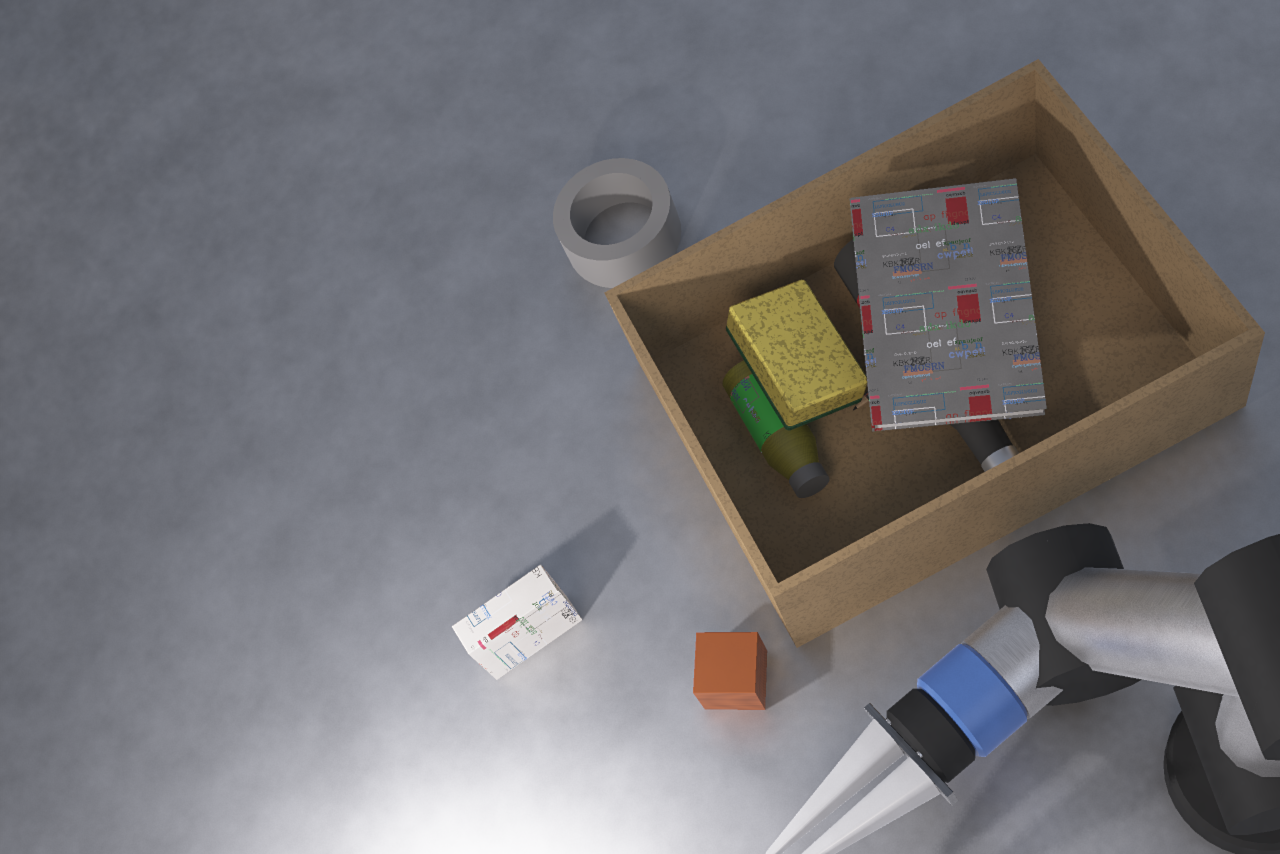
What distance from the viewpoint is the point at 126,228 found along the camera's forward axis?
1556 mm

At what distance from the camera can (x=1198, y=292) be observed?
1.157 metres

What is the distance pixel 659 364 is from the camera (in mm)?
1340

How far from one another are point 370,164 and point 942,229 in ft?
1.975

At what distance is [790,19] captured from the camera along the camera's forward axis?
1.475 m

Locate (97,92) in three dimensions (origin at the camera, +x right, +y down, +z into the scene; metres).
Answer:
(-0.582, -0.359, 1.650)

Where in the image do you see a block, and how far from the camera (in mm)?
(730, 671), 1159 mm

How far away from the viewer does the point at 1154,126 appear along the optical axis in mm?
1332

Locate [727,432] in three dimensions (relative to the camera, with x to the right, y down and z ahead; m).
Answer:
(0.074, 0.005, 1.297)

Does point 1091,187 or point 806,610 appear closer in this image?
point 806,610

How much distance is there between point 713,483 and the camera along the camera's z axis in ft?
3.771

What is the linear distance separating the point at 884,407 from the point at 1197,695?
310 millimetres

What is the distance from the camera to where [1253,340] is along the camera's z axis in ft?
3.618

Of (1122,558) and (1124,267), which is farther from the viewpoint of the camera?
(1124,267)

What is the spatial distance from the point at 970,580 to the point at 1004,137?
38.3 cm

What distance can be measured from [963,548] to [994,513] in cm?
4.6

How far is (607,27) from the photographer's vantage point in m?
1.524

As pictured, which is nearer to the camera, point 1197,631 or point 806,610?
point 1197,631
